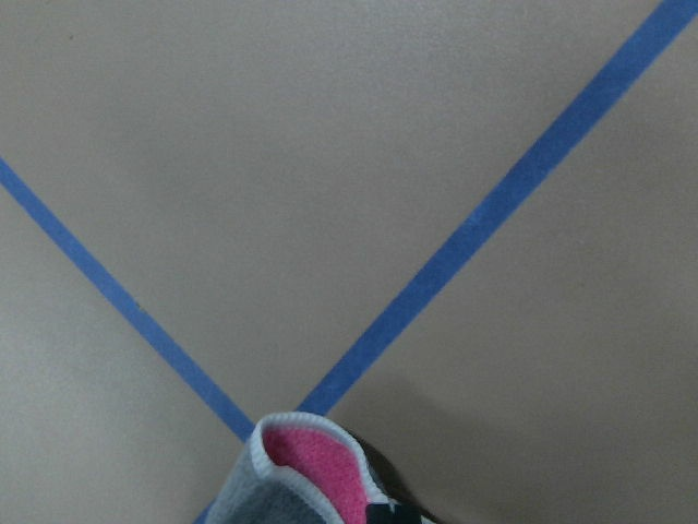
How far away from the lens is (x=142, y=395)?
0.224 m

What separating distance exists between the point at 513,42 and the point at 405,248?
0.247ft

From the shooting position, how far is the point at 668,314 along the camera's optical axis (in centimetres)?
15.2

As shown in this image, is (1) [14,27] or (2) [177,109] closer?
(2) [177,109]

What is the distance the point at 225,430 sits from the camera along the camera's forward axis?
21.0 centimetres

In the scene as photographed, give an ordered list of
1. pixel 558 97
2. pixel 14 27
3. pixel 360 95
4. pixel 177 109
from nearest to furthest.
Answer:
pixel 558 97 → pixel 360 95 → pixel 177 109 → pixel 14 27

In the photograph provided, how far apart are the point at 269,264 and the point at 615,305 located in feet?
0.399

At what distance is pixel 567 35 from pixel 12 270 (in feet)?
0.851

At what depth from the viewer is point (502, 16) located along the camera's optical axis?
0.161 m

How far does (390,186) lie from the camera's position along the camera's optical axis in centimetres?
17.8

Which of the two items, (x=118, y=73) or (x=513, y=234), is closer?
(x=513, y=234)

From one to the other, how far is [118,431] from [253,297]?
0.320 ft

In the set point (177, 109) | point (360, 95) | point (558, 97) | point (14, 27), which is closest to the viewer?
point (558, 97)

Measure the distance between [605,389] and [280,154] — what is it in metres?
0.139

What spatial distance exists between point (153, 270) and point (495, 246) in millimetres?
142

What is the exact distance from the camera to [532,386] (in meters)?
0.167

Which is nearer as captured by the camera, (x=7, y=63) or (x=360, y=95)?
(x=360, y=95)

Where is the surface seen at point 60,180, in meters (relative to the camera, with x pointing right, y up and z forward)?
(-0.132, 0.036, 0.230)

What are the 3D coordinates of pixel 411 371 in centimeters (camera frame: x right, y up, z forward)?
(2.2, -4.0, 18.1)

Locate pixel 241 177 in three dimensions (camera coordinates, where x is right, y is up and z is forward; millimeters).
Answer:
(-42, 33, 198)

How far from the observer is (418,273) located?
177mm

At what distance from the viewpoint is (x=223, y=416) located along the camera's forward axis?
21.0 centimetres

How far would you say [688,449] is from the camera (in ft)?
0.502
